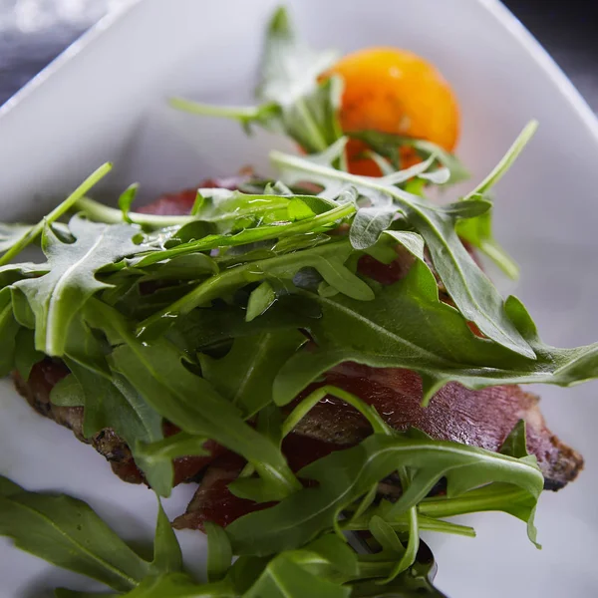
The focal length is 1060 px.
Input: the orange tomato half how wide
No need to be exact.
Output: 3 centimetres
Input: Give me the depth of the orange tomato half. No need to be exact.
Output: 23 centimetres
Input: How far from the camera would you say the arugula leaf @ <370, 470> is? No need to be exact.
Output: 16 centimetres
